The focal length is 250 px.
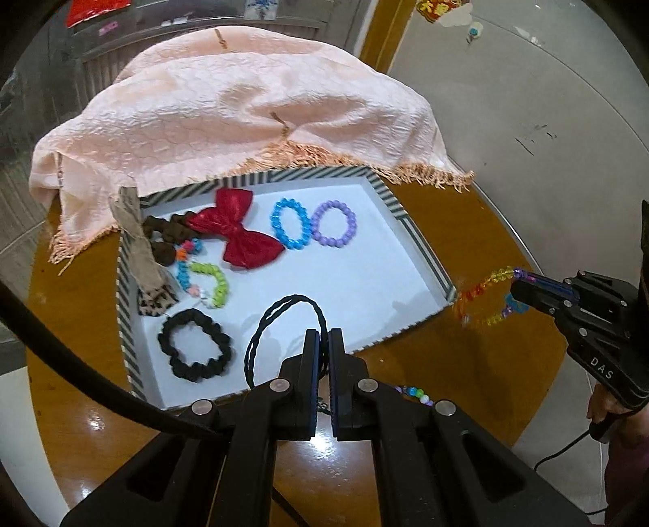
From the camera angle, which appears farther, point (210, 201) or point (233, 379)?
point (210, 201)

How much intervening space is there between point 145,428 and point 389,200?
384 millimetres

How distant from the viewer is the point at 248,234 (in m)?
0.252

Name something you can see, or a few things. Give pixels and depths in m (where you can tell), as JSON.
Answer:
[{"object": "striped tray", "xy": [422, 243], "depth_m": 0.289}, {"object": "thin black twisted hair tie", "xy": [280, 320]}, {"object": "black scrunchie", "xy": [194, 345], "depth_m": 0.196}, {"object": "red bow", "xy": [239, 233], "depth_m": 0.246}, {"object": "green bracelet", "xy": [211, 283]}, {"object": "peach fringed cloth", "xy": [243, 106], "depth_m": 0.308}]

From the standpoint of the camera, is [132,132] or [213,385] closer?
[213,385]

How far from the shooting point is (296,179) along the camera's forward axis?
12.15 inches

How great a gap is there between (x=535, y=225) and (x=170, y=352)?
641mm

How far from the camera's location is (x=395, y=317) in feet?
0.857

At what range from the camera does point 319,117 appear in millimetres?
349

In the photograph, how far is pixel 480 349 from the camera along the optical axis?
26.7cm

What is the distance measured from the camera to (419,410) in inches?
2.56

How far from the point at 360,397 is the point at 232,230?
220 millimetres

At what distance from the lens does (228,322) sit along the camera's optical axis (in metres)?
0.216

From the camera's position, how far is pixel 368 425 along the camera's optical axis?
6.3 cm

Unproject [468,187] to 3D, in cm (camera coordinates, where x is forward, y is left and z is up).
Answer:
(46.7, -32.1, 18.9)

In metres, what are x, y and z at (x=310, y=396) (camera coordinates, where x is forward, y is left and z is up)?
(0.075, 0.005, -0.041)

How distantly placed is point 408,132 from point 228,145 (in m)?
0.294

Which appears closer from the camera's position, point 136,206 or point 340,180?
point 136,206
